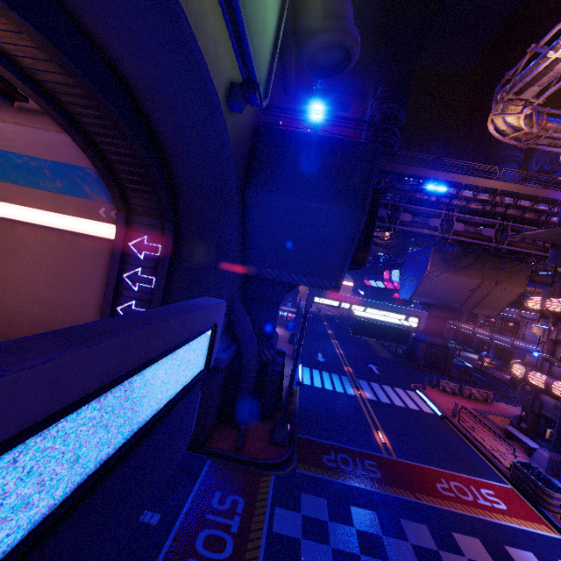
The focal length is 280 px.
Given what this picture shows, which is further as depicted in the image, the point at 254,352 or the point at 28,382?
the point at 254,352

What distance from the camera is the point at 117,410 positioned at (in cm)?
172

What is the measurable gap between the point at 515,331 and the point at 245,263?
1935 inches

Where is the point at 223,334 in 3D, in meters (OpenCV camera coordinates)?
(-2.59, 2.44, 12.67)

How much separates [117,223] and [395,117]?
6452 centimetres

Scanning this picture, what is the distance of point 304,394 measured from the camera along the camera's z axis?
19.1 metres

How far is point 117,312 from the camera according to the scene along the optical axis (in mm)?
12195

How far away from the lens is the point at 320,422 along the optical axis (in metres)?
15.9

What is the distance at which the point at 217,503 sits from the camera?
9.29 m

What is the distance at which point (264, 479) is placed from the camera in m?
10.8

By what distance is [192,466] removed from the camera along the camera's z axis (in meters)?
10.7

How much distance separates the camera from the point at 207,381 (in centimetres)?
1156

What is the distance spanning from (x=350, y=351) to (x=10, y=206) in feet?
105

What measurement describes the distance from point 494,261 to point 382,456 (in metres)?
25.9

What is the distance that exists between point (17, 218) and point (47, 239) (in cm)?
194

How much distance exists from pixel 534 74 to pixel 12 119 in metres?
28.4

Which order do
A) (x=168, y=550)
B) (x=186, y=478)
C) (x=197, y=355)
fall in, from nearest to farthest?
1. (x=197, y=355)
2. (x=168, y=550)
3. (x=186, y=478)

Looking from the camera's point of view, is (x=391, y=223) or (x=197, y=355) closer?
(x=197, y=355)

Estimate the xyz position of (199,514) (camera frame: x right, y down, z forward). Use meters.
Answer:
(-2.54, 7.31, 8.78)

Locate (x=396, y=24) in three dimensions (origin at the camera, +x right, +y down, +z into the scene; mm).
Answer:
(24197, -53416, 58438)

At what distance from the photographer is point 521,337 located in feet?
137

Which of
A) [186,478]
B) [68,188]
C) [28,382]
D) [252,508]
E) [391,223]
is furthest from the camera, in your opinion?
[391,223]
